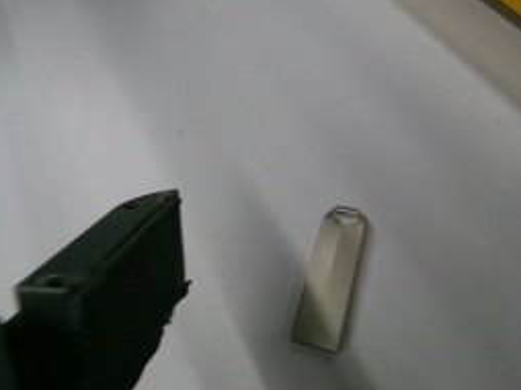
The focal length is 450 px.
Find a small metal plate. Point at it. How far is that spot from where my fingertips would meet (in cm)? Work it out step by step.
Where the fingertips would meet: at (362, 204), depth ≈ 11.2 cm
Small metal plate: at (316, 329), depth ≈ 11.4 cm
Ahead = object depth - fingertip depth = 11.4 - 11.2 = 0.2 cm
Right of the fingertips ≈ -1.2 cm
Down from the fingertips ≈ 3.2 cm
Total distance = √(ahead² + right² + down²) = √(0.2² + (-1.2)² + 3.2²) = 3.4 cm
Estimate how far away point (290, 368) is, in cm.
11.2
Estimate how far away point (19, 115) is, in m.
0.166
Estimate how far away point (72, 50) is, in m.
0.182
